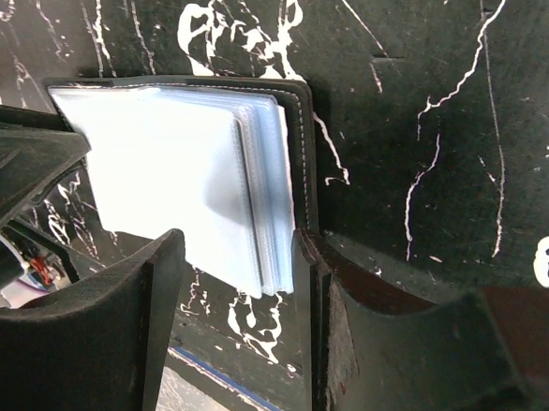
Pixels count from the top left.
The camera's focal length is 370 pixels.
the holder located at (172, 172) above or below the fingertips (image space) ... above
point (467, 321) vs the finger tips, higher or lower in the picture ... lower
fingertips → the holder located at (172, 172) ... 0.046 meters
